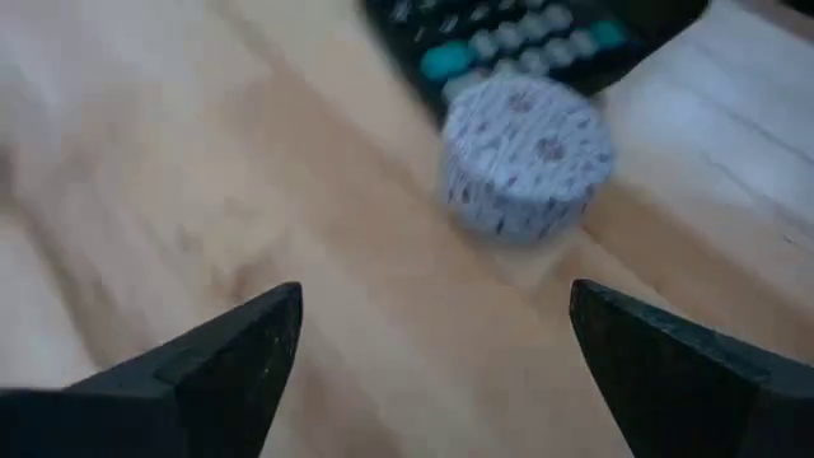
Input: How much jaw opening does the small glittery jar require? (in centimetres) Number only.
Output: 5.8
Input: How far off is the small glittery jar at (527,164) from the calculator at (578,42)? (in centimetres) Number only.
Output: 8.2
